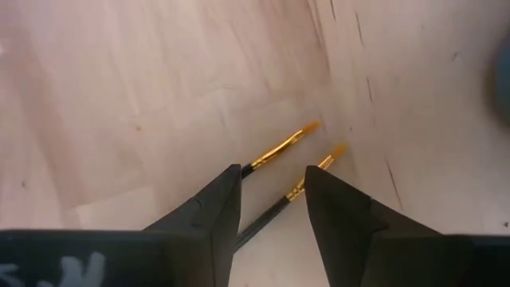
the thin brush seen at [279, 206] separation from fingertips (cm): 1.3
